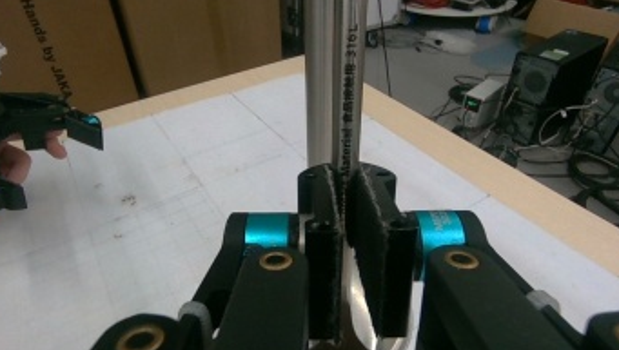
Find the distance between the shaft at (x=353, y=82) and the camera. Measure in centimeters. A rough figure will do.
Around 10 cm.
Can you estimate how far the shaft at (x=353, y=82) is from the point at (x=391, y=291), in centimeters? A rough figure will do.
Estimated: 5 cm.
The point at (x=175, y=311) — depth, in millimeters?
The depth is 326 mm.
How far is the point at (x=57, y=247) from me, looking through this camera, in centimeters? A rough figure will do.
I'd estimate 38 cm.
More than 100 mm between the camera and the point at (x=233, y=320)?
no
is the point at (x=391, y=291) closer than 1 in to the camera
no
